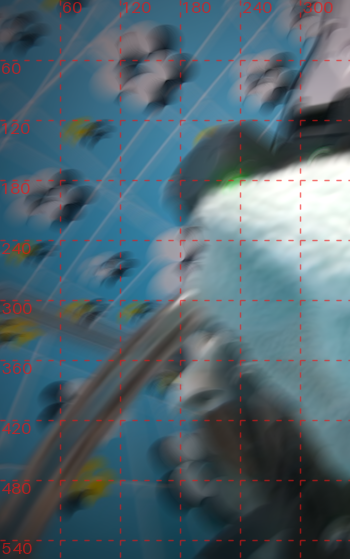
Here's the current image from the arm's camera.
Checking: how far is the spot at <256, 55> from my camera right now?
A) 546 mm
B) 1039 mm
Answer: A)
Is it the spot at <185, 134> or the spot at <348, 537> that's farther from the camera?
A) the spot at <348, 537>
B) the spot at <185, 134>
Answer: B)
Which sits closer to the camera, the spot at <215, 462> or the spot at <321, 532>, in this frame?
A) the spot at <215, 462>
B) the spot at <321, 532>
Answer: B)
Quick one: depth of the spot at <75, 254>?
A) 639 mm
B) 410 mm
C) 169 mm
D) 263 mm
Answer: A)
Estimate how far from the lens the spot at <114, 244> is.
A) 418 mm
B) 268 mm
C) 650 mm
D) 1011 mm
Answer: C)
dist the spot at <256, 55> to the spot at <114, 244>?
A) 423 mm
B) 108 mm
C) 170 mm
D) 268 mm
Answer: A)
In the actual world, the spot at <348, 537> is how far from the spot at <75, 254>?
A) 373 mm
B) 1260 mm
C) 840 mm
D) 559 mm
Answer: D)
